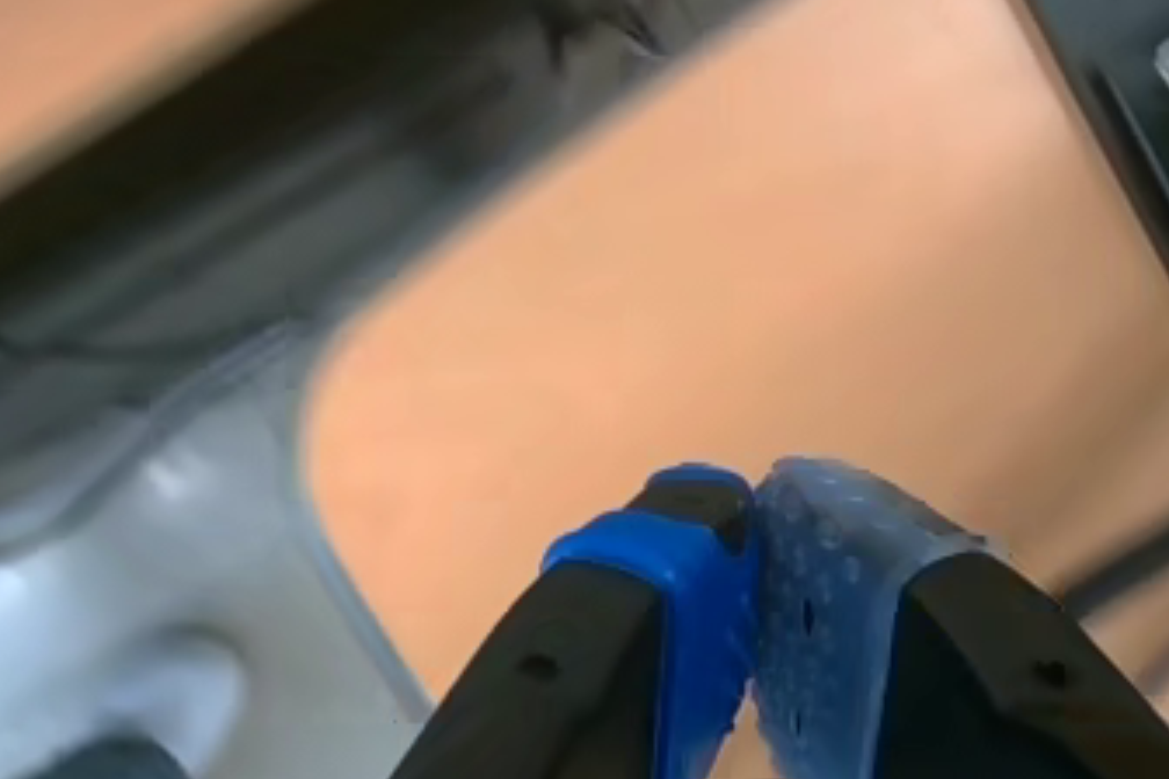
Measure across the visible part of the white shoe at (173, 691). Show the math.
Actual size ≈ 11.7 cm
Edges: (116, 665), (239, 722)
Size in pixels = √((239 − 116)² + (722 − 665)²) = 136 px
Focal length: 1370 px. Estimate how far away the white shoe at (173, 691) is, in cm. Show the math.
Depth = focal length × actual size / size in pixels = 1370 × 11.7 / 136 = 117.9 cm
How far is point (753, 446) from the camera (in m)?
0.376
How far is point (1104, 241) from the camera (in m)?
0.371
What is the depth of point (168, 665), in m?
1.122
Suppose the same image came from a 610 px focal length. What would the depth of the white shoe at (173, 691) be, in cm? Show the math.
Depth = focal length × actual size / size in pixels = 610 × 11.7 / 136 = 52.5 cm
